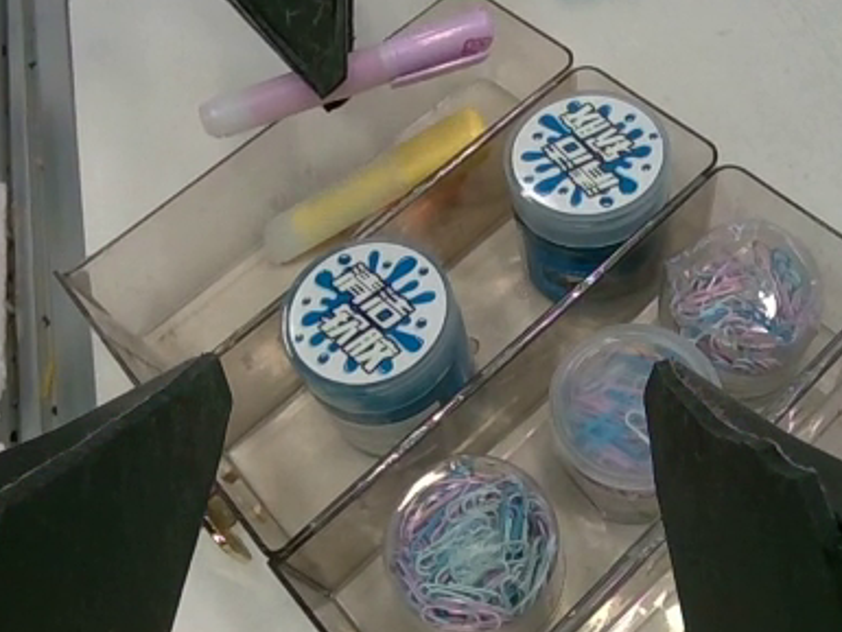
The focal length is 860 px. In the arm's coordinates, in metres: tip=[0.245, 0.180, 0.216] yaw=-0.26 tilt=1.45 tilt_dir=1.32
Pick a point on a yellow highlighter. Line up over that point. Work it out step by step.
Yellow highlighter: at (302, 228)
Spot straight below the gripper: (506, 586)
Offset right in the picture ≈ -0.096 m
Offset up in the picture ≈ 0.174 m
Picture right, in the arm's axes = (cos(yaw), sin(yaw)) = (cos(-0.26), sin(-0.26)) = (0.966, -0.257)
Picture up, in the arm's axes = (-sin(yaw), cos(yaw)) = (0.257, 0.966)
Move = offset right × picture right + offset up × picture up = -0.096 × (0.966, -0.257) + 0.174 × (0.257, 0.966) = (-0.048, 0.193) m
New position = tip + move = (0.245, 0.180) + (-0.048, 0.193) = (0.197, 0.373) m
Length of the move = √((-0.048)² + 0.193²) = 0.199 m
Lined up before the move (within 0.02 m)? 0.199 ≥ 0.02, so no
